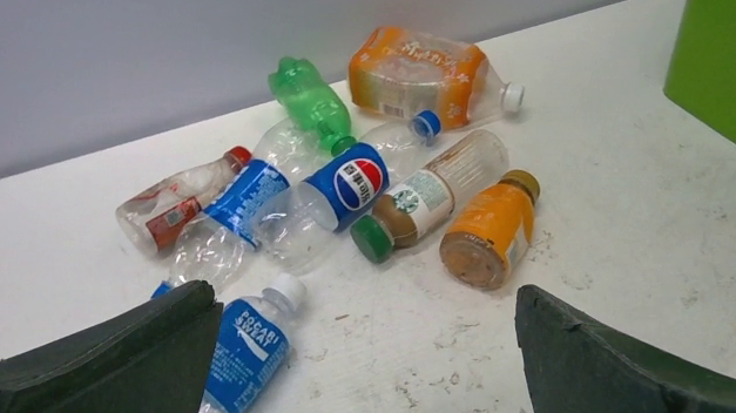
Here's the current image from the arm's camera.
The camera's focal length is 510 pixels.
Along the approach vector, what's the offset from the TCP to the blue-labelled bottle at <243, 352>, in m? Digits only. 0.088
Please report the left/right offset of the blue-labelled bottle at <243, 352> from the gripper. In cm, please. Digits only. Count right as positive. -9.8
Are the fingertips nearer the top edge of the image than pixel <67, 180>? no
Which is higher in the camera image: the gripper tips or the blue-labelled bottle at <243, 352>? the gripper tips
